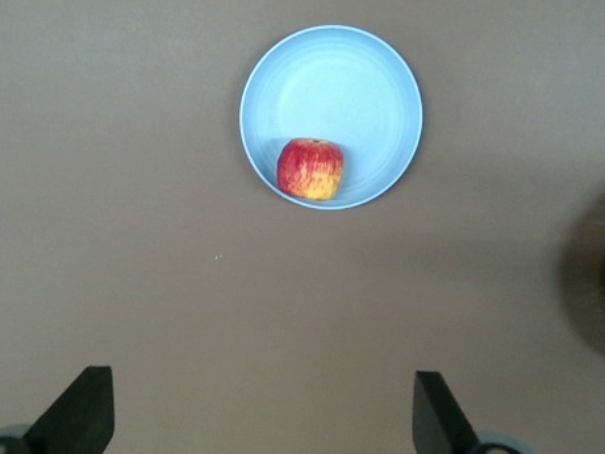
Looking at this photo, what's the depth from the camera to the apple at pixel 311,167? 524 millimetres.
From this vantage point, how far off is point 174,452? 690 millimetres.
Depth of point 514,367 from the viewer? 641 millimetres.
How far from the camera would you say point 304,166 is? 525 millimetres.
